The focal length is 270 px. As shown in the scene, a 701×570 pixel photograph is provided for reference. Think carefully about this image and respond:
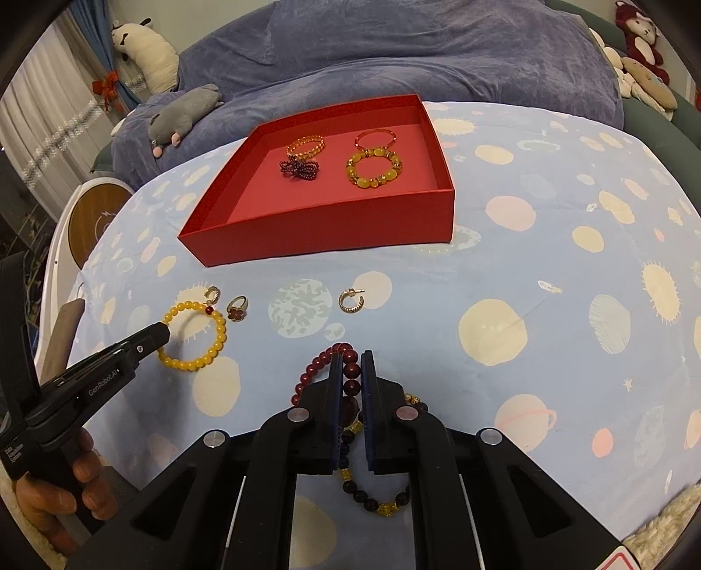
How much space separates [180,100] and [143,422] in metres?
1.347

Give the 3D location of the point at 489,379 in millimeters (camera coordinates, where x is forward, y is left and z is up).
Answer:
(141, -81, -50)

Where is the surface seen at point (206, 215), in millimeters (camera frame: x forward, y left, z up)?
(253, 156, 86)

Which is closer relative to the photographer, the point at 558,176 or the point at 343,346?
the point at 343,346

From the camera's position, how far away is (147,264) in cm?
30.1

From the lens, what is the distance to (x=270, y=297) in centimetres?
21.3

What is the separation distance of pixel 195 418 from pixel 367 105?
40.7cm

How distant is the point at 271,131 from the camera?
0.347 meters

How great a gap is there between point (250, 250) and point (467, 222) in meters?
0.188

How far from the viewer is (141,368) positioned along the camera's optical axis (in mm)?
207

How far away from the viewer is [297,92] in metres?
0.752

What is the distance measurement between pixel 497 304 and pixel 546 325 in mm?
39

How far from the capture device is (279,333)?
0.193 meters

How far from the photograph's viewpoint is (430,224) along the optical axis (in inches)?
7.34

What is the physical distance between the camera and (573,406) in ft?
0.374

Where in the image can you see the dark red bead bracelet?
(313, 366)

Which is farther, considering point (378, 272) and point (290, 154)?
point (290, 154)

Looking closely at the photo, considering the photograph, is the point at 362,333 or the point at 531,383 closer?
the point at 531,383
